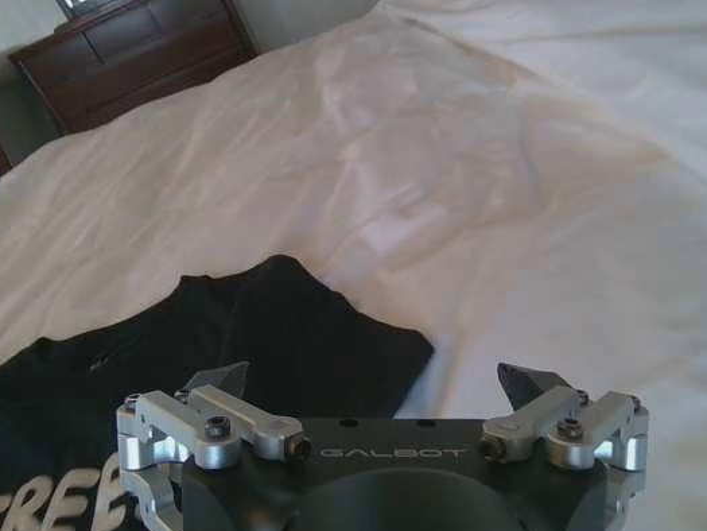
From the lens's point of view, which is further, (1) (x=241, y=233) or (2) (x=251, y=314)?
(1) (x=241, y=233)

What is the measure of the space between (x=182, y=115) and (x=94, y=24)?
1904 millimetres

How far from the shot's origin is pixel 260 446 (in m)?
0.123

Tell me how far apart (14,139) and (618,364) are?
3155 mm

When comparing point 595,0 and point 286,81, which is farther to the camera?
point 286,81

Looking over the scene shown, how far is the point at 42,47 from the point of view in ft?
8.578

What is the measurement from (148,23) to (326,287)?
270.6cm

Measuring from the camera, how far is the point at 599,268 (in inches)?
14.26

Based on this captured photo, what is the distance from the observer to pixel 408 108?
69.9cm

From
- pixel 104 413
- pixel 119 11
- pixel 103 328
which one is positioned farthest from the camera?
pixel 119 11

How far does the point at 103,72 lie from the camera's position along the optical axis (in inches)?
106.90

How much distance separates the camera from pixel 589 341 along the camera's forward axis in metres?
0.323

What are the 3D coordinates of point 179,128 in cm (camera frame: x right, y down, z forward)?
(-35.9, -28.2, 107.5)

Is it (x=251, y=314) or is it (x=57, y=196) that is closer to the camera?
(x=251, y=314)

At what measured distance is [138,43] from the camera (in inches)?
105.15

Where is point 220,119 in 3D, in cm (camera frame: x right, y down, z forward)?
(-25.8, -28.3, 101.0)

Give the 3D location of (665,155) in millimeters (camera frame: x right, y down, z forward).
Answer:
(266, -94, 447)

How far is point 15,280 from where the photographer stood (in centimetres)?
73.6

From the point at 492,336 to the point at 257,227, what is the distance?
1.063ft

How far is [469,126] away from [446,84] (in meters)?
0.143

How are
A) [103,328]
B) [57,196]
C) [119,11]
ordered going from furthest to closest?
[119,11], [57,196], [103,328]

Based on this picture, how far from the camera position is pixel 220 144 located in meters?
0.894

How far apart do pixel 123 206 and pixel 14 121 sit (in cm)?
246.2
